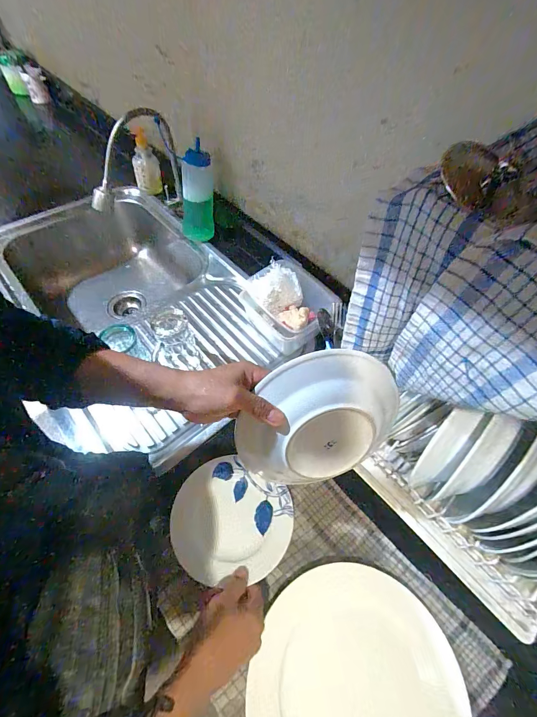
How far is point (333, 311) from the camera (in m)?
0.63
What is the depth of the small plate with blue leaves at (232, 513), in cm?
49.5
